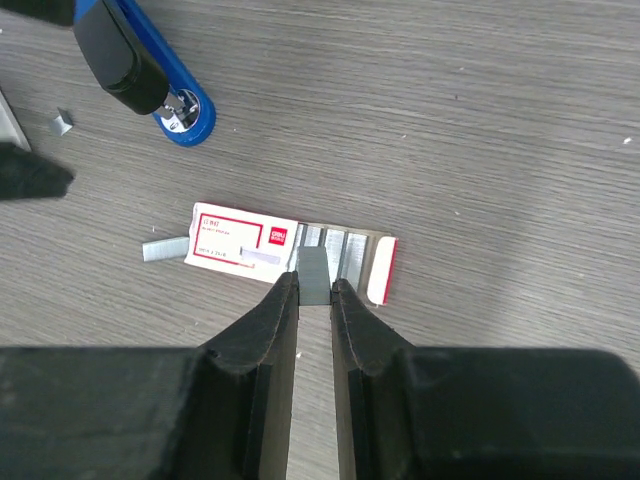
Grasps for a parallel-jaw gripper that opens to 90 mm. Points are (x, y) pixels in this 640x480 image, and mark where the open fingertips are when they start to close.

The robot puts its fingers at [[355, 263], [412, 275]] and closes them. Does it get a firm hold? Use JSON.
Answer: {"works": true}

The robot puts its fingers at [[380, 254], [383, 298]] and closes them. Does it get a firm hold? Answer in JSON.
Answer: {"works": false, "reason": "too_narrow"}

